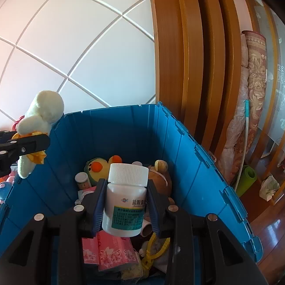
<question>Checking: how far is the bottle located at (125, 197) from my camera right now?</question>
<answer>About 9.6 cm.</answer>
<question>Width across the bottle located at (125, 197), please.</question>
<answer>I'd say 3.2 cm.</answer>
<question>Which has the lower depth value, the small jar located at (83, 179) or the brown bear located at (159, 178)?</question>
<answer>The brown bear is in front.</answer>
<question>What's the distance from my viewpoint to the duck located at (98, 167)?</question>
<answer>I'd say 53.6 cm.</answer>
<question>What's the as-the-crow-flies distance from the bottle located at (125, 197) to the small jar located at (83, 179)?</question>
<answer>It's about 41.9 cm.</answer>
